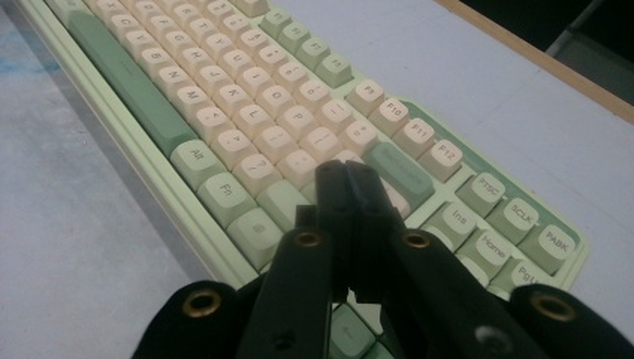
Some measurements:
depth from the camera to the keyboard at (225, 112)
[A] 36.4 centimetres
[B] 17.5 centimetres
[B] 17.5 centimetres
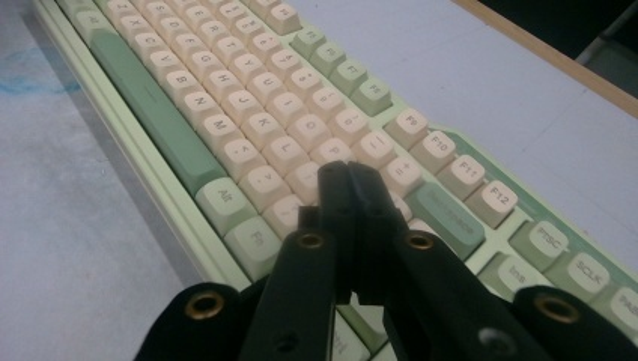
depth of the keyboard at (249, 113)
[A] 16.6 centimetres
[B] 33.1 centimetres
[A] 16.6 centimetres
